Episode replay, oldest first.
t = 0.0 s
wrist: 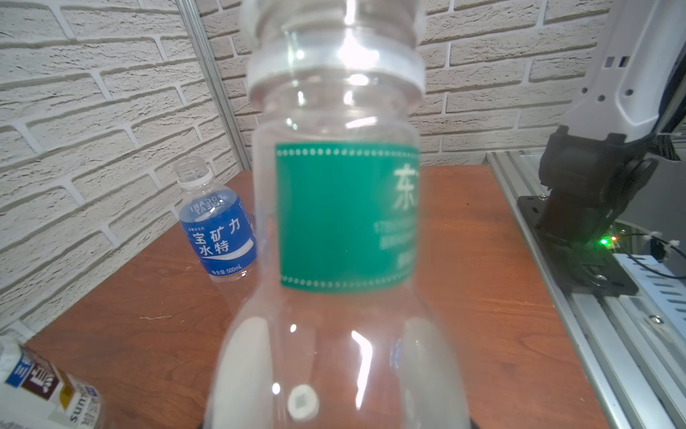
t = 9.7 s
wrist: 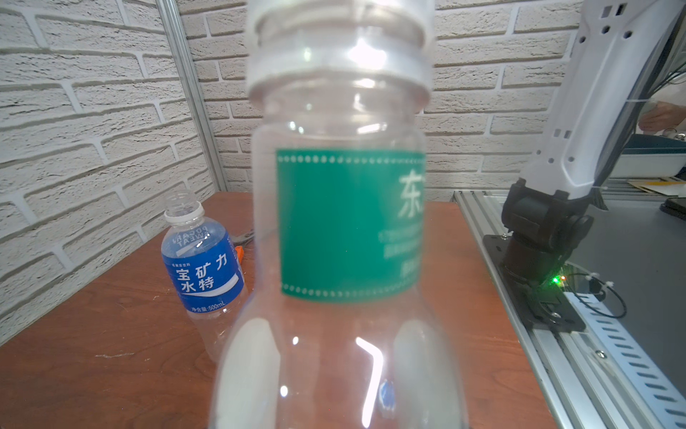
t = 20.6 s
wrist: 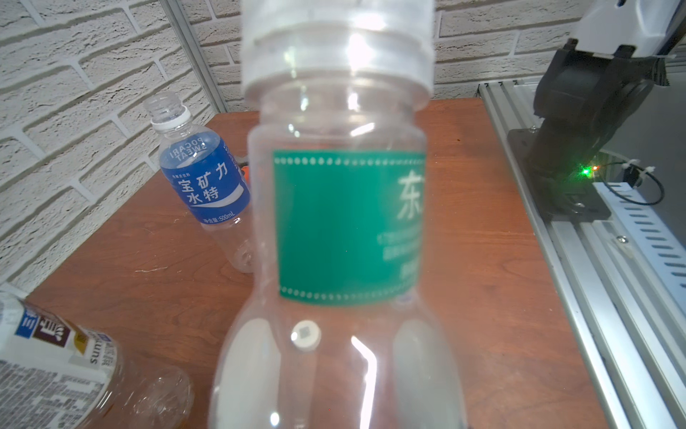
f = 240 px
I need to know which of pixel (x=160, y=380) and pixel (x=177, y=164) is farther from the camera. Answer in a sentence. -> In terms of distance to the camera, between pixel (x=160, y=380) and pixel (x=177, y=164) the larger belongs to pixel (x=160, y=380).
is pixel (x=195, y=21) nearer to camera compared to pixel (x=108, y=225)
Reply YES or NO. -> NO
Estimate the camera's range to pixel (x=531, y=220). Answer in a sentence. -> The estimated depth of pixel (x=531, y=220) from the camera is 31.4 cm.
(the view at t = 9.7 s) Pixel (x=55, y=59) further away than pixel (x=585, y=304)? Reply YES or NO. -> YES
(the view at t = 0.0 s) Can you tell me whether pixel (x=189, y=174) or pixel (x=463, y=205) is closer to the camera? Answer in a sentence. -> Checking pixel (x=189, y=174) against pixel (x=463, y=205), the one with less depth is pixel (x=189, y=174).
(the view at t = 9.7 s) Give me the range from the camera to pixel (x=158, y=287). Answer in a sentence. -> The depth at pixel (x=158, y=287) is 42.7 cm.
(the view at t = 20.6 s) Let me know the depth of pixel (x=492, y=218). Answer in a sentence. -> Judging by eye, pixel (x=492, y=218) is 32.5 cm from the camera.
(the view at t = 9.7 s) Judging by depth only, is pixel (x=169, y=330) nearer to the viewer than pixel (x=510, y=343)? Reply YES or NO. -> NO
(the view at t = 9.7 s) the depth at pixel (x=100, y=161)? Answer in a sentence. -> The depth at pixel (x=100, y=161) is 48.5 cm.
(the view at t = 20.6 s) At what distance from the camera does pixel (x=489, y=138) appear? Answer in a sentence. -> The distance between the lens and pixel (x=489, y=138) is 43.6 cm.
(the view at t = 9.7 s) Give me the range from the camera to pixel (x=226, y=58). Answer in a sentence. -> Judging by eye, pixel (x=226, y=58) is 62.2 cm from the camera.
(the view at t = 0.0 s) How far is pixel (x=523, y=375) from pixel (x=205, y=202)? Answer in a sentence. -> The real-world distance between pixel (x=523, y=375) and pixel (x=205, y=202) is approximately 34.5 cm.
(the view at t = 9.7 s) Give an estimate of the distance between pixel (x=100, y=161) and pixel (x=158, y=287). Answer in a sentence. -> A straight line from pixel (x=100, y=161) to pixel (x=158, y=287) would be 28.1 cm long.
